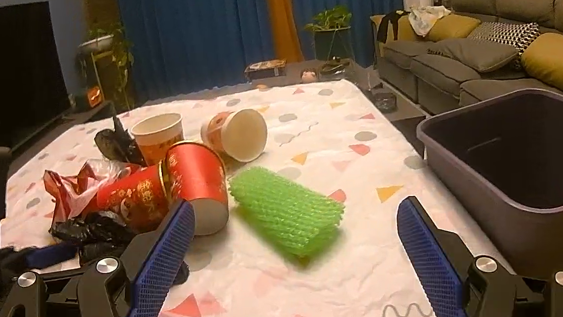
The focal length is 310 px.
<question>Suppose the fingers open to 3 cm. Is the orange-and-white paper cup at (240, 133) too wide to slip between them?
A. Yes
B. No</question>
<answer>A.</answer>
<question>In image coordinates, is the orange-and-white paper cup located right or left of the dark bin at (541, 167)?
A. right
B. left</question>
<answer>B.</answer>
